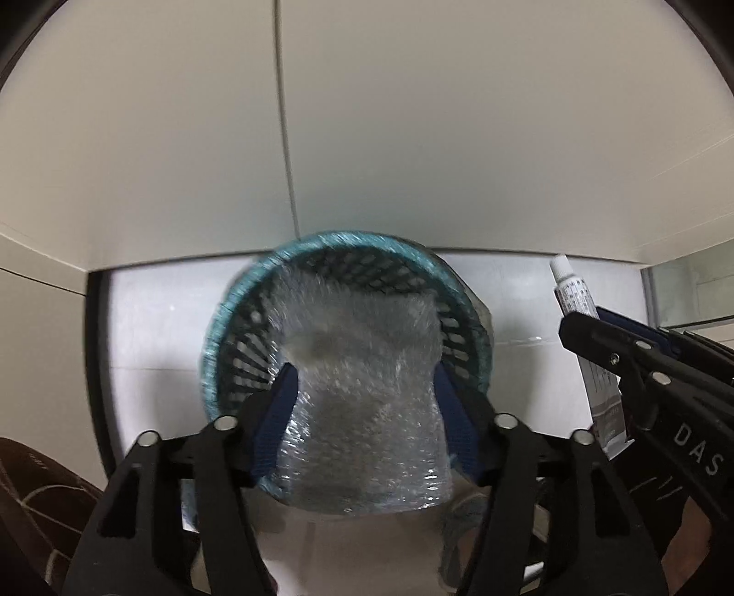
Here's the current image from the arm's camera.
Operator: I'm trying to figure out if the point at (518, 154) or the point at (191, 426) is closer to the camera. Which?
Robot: the point at (518, 154)
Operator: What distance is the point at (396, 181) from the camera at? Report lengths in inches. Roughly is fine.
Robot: 9in
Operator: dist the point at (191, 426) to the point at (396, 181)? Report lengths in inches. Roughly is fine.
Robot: 21in
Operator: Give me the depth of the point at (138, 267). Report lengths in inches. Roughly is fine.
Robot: 17in
